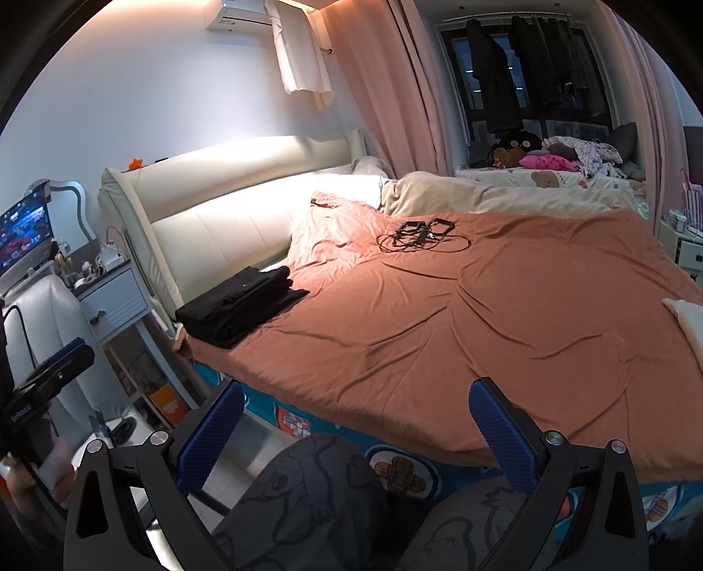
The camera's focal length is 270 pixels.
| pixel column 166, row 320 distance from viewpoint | 82.6 centimetres. |
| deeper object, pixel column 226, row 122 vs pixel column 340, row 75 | Pixel column 340, row 75. |
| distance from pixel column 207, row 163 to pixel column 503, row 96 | 227.6 centimetres. |
